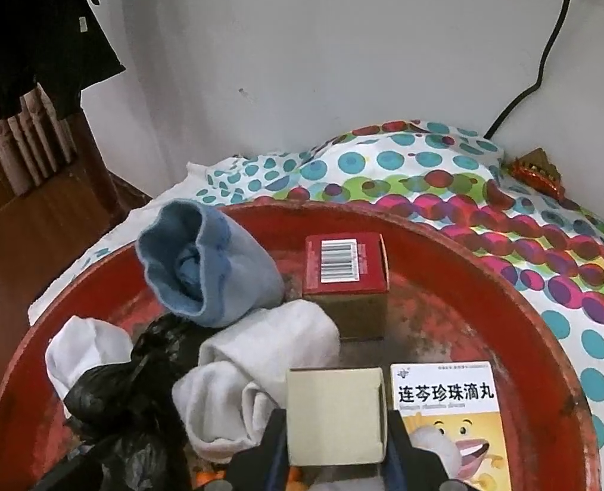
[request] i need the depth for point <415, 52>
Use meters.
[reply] The depth is 0.38 m.
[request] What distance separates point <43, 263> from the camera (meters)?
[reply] It's 1.42 m away.
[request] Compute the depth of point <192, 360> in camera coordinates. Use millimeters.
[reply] It's about 167 mm away.
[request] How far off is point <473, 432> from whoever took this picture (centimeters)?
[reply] I'd estimate 13 cm.
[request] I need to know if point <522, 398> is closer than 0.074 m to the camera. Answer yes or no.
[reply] No.
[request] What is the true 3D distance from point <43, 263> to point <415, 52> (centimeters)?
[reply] Best guess: 172 cm.
